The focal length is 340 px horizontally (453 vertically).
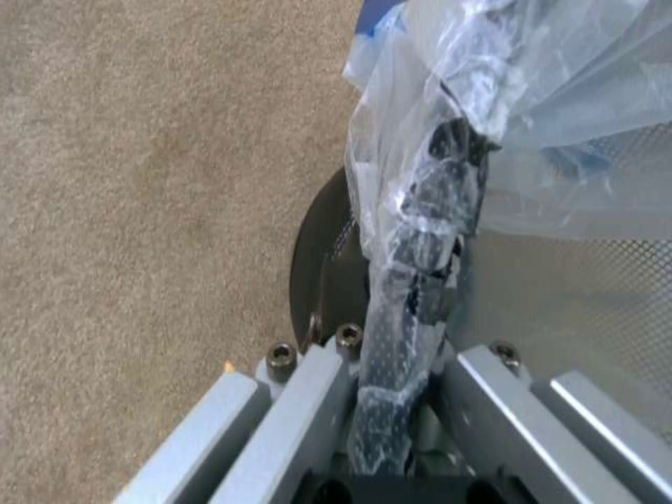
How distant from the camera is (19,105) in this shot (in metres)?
0.327

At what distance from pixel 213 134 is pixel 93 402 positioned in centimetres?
22.3

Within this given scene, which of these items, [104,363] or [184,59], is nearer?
[104,363]

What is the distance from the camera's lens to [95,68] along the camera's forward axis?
0.339 meters

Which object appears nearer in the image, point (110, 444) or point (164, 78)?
point (110, 444)

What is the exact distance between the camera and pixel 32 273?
0.312 m

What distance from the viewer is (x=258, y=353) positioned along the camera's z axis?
0.345m

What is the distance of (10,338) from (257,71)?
301 mm

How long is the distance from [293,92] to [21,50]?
26.8 centimetres

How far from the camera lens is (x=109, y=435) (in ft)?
1.021

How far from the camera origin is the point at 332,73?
0.376 metres

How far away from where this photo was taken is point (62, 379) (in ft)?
1.012

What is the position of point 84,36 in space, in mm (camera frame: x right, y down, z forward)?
(-257, -167, 340)

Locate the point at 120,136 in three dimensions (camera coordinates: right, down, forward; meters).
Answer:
(-0.217, -0.089, 0.337)

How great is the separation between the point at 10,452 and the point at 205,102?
0.980ft

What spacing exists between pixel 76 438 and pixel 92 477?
3.1cm

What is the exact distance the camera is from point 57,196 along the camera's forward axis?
1.057 ft

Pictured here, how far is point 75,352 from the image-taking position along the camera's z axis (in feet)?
1.024

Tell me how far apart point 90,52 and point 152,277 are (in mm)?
185

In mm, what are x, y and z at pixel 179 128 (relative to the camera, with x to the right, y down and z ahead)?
(-162, -97, 347)
